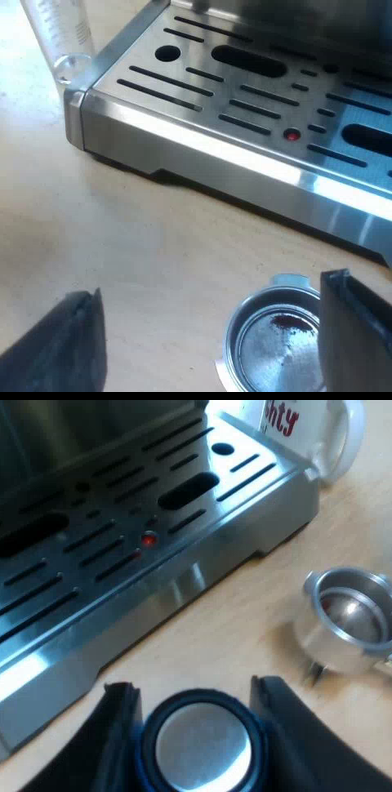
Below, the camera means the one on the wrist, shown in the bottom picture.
- Depth estimate for the tamper near x=198, y=747, please. I need it in centimeters. Digits only.
= 9.3
- Depth estimate for the spot at x=173, y=762, please. I need it in centimeters. Digits only.
= 9.2
- Depth estimate for the spot at x=320, y=733, please. I need it in centimeters. Digits only.
= 8.9
- Depth estimate for the spot at x=61, y=672, please. I need it in centimeters. Digits only.
= 27.1
- Depth estimate for the spot at x=107, y=516, please. I need it in centimeters. Digits only.
= 33.6
- Depth estimate for the spot at x=38, y=614, please. I need it in centimeters. Digits only.
= 27.9
- How far is the spot at x=127, y=459 from where the picture was taken, in centimeters? Digits only.
= 37.8
